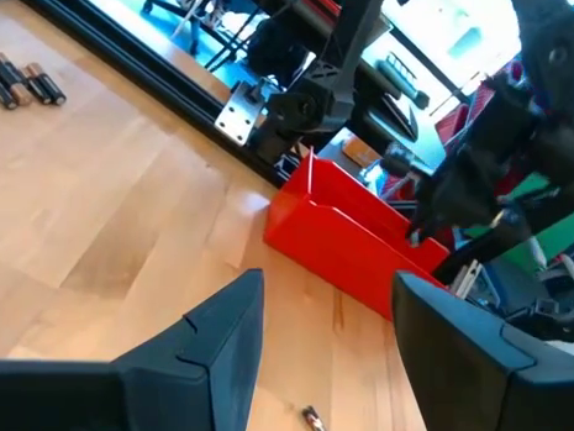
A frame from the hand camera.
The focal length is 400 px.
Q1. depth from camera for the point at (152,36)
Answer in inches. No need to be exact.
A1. 23 in or so.

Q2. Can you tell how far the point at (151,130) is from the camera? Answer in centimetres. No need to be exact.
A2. 48 cm or so.

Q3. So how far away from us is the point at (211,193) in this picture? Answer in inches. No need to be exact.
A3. Estimated at 19 in.

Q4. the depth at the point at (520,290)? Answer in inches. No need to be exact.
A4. That's 79 in.

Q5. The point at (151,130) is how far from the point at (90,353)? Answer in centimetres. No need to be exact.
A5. The distance is about 28 cm.

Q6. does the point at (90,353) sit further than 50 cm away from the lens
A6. No.

